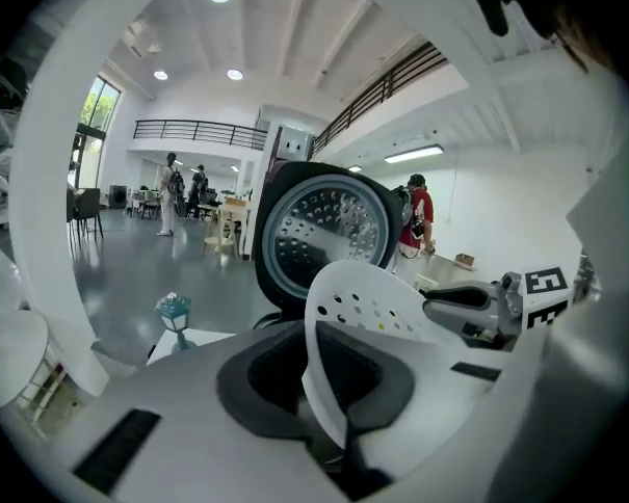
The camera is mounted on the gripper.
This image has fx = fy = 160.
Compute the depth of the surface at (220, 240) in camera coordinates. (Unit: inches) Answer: 75.0 in
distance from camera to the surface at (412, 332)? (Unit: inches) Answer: 6.4 in
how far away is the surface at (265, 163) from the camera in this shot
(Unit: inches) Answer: 76.8 in
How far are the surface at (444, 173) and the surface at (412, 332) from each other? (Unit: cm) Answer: 315.0 cm
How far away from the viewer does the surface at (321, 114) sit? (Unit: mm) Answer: 4621 mm
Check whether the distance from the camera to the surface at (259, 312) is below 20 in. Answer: nope
